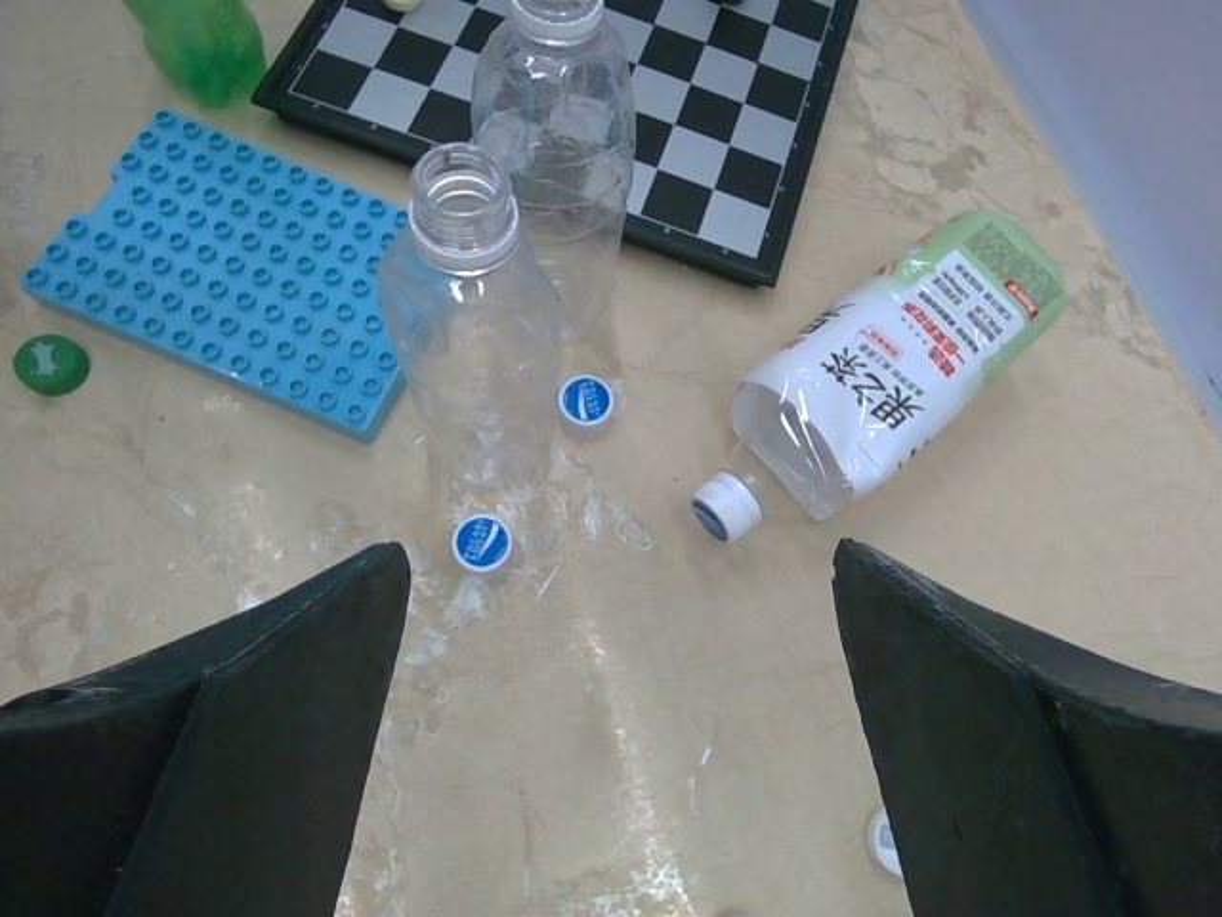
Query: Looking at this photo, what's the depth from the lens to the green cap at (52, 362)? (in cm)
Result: It's 36.5 centimeters away.
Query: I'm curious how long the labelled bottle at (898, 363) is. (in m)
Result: My estimate is 0.227 meters.
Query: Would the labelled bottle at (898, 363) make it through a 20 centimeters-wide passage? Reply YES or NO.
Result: YES
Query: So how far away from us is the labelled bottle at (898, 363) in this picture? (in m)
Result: Depth: 0.357 meters.
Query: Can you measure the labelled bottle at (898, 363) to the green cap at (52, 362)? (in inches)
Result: ~16.2 inches
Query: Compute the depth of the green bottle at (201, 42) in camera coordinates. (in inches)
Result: Looks like 15.7 inches.
